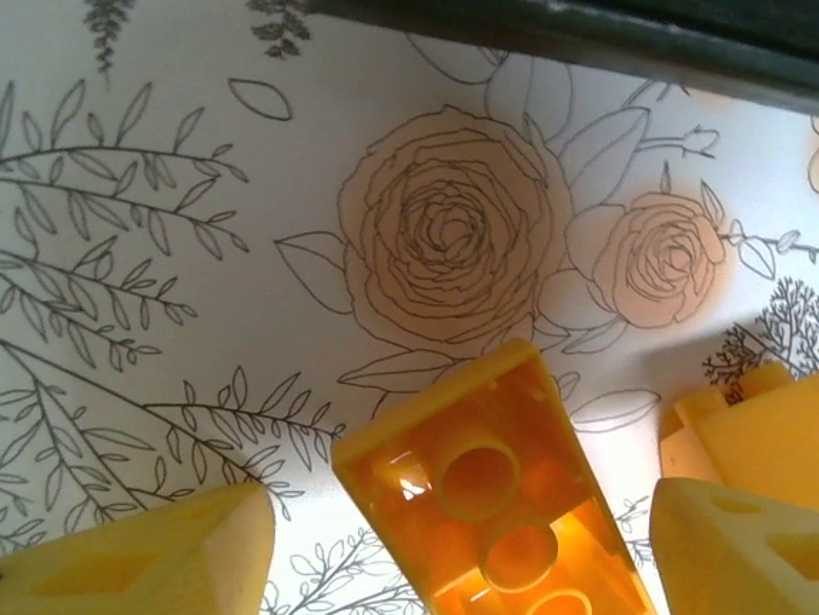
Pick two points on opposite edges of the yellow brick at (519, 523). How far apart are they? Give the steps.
Real size ≈ 3.2 cm
Endpoints: (408, 579), (597, 485)
Size in pixels = √((597 - 408)² + (579 - 485)²) = 211 px
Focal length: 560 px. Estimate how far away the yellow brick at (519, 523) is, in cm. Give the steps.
Distance from the camera = focal length · real size / size in pixels = 560 · 3.2 / 211 = 8.5 cm
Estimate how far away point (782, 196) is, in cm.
11.0
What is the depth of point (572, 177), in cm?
9.6
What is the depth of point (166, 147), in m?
0.078
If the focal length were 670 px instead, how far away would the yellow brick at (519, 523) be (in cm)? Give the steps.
Distance from the camera = focal length · real size / size in pixels = 670 · 3.2 / 211 = 10.2 cm
